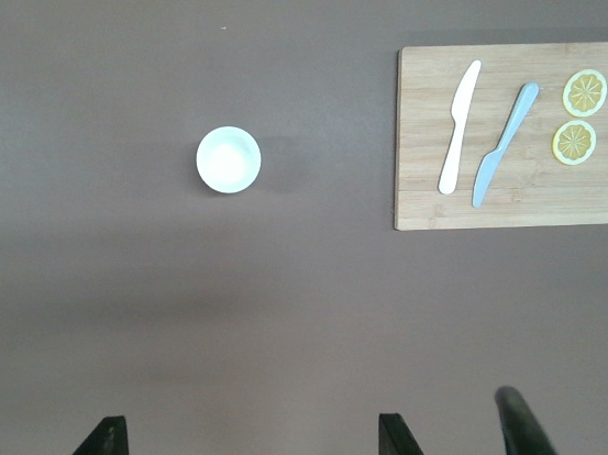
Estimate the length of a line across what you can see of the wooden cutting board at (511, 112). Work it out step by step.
Real span ≈ 24.1 cm
Edges: (510, 45), (514, 226)
Apparent span = √((514 − 510)² + (226 − 45)²) = 181 px
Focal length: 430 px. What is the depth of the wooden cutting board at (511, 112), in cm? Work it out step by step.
Depth = focal length × real span / apparent span = 430 × 24.1 / 181 = 57.3 cm
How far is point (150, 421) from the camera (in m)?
0.66
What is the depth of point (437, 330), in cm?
64.5
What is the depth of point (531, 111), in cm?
57.2
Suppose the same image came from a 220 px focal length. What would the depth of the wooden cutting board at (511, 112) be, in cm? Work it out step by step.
Depth = focal length × real span / apparent span = 220 × 24.1 / 181 = 29.3 cm
